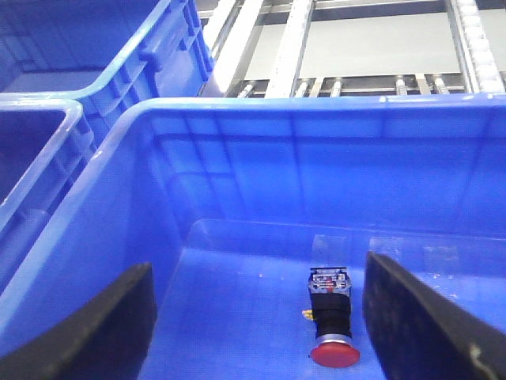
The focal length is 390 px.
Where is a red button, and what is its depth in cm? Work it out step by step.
Position in the image: (333, 354)
Edge pixels: (311, 355), (359, 355)
Apparent span = 359 - 311 = 48 px
True span ≈ 3.6 cm
Distance from the camera = focal length · true span / apparent span = 390 · 3.6 / 48 = 29.2 cm
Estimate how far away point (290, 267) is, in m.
0.37
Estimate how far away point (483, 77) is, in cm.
52.8
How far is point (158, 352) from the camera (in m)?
0.34
